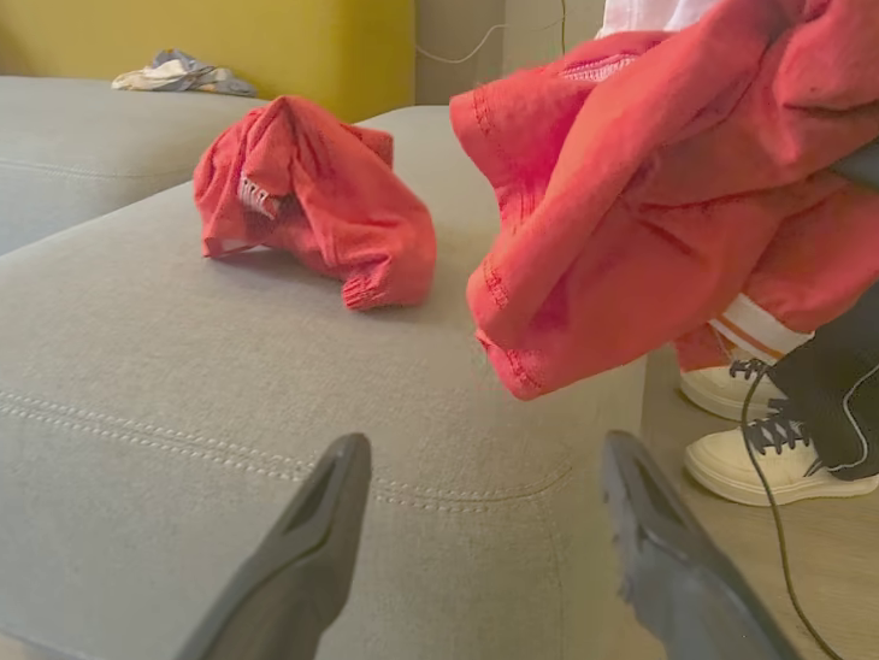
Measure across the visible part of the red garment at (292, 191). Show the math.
Physical size ≈ 17.0 cm
Edge pixels: (202, 158), (435, 243)
Apparent size = √((435 − 202)² + (243 − 158)²) = 248 px
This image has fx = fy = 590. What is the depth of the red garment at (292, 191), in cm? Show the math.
Depth = focal length × physical size / apparent size = 590 × 17.0 / 248 = 40.4 cm
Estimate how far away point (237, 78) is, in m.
1.11
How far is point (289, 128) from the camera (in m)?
0.37
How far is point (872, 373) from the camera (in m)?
0.71
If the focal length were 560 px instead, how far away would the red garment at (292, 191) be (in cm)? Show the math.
Depth = focal length × physical size / apparent size = 560 × 17.0 / 248 = 38.4 cm
